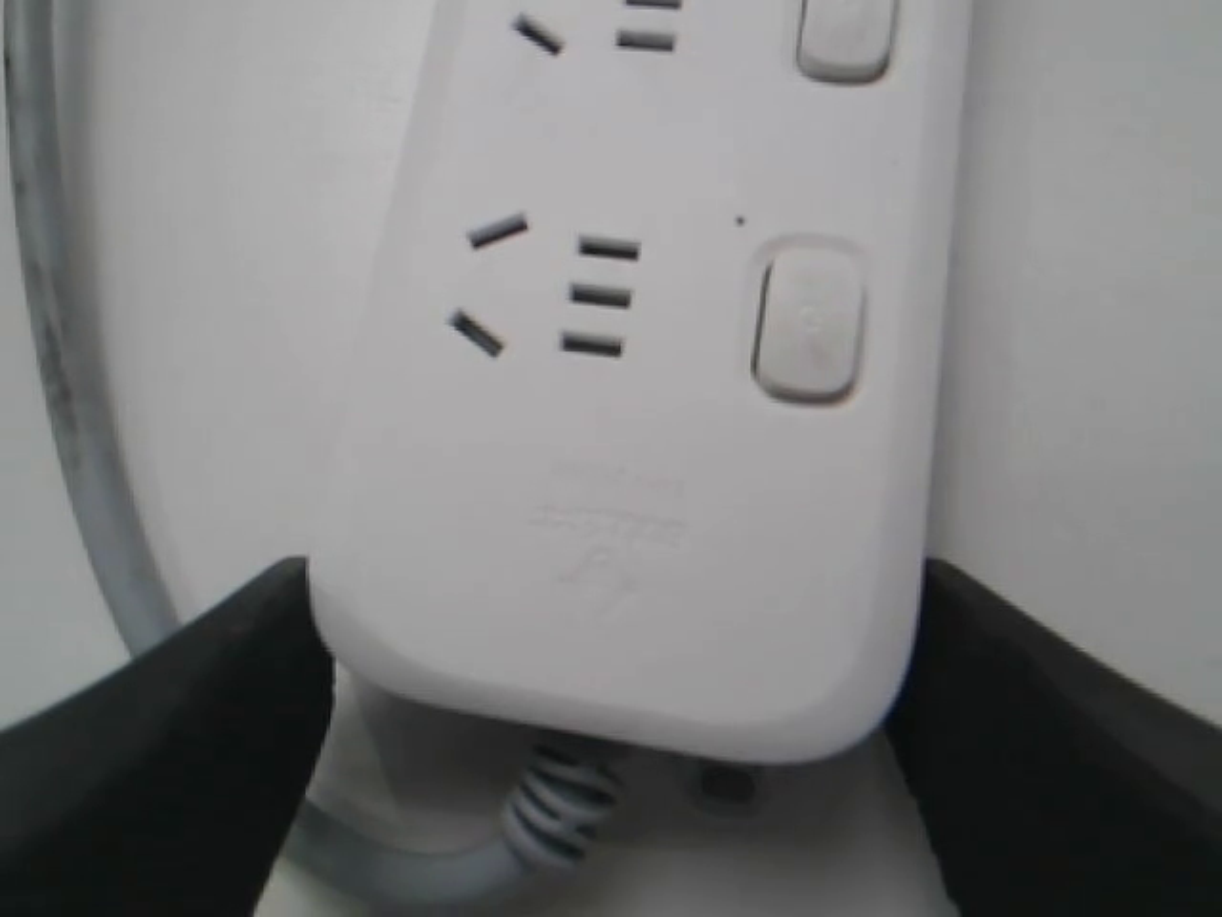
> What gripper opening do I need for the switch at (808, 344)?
0.011 meters
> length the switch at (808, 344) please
0.018 meters
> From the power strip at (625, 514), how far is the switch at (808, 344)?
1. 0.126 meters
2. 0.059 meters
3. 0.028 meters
3.
